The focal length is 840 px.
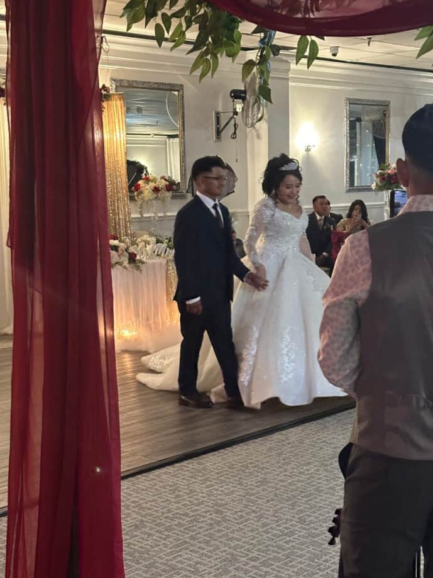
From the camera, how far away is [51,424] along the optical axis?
2216 mm

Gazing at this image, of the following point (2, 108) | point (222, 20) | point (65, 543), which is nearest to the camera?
point (65, 543)

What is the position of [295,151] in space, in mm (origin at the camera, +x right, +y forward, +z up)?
(1273, 13529, 2213)

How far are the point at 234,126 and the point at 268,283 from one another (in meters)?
6.24

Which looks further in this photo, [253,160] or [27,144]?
[253,160]

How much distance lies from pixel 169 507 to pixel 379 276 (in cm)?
246

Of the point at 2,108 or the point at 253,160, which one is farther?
the point at 253,160

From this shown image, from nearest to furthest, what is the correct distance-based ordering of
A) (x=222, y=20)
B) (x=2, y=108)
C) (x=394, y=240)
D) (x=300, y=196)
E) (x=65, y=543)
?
(x=394, y=240) → (x=65, y=543) → (x=222, y=20) → (x=2, y=108) → (x=300, y=196)

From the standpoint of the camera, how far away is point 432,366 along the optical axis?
1.88m

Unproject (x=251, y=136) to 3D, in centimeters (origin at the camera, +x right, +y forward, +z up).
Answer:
(51, 1224, 221)

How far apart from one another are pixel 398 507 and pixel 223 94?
10.4 m

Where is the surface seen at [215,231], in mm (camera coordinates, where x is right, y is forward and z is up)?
(-9, 5677, 390)

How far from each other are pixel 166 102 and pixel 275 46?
833 centimetres

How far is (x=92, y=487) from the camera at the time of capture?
87.6 inches

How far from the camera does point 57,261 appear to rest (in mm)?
2210

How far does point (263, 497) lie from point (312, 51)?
7.42 feet

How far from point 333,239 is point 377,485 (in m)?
7.84

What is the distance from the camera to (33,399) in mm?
2291

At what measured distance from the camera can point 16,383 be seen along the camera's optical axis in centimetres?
230

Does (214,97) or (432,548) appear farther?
(214,97)

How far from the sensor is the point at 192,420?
5572 mm

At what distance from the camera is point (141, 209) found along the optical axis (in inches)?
423

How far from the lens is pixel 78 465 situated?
2227mm
